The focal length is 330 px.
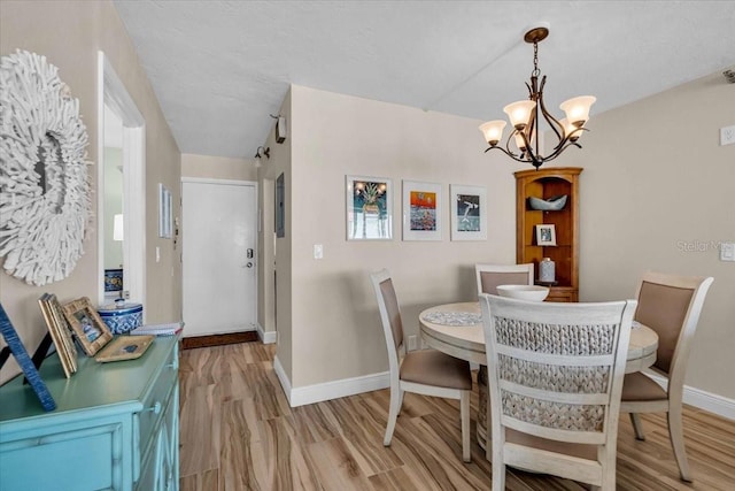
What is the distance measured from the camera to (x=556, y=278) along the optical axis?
339 centimetres

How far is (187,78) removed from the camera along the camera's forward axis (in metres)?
2.33

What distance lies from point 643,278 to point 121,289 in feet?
11.0

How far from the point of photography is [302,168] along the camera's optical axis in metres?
2.47

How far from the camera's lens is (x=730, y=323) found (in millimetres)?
2268

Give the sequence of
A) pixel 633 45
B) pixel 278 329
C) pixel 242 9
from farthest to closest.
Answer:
1. pixel 278 329
2. pixel 633 45
3. pixel 242 9

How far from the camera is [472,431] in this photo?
2066 mm

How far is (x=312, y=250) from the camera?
2496 mm

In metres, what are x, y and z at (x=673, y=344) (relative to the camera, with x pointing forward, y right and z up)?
(1.71, 1.56, -0.50)

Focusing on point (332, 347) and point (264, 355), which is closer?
point (332, 347)

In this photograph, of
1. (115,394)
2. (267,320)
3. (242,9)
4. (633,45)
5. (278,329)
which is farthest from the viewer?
(267,320)

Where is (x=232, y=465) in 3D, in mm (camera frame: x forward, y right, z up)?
(1771, -714, -1161)

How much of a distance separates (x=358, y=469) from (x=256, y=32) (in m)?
2.39

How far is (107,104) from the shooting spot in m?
1.71

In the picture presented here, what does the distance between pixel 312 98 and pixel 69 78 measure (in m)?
1.58

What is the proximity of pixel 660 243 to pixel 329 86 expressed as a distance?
284 cm

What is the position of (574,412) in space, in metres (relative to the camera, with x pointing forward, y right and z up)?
(1.16, 0.72, -0.58)

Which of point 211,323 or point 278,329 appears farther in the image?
point 211,323

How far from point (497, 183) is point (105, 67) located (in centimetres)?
307

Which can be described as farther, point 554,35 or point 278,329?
point 278,329

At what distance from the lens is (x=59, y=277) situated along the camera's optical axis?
104 cm

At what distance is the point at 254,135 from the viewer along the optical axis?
11.3 ft

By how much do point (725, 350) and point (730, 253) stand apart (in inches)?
26.0
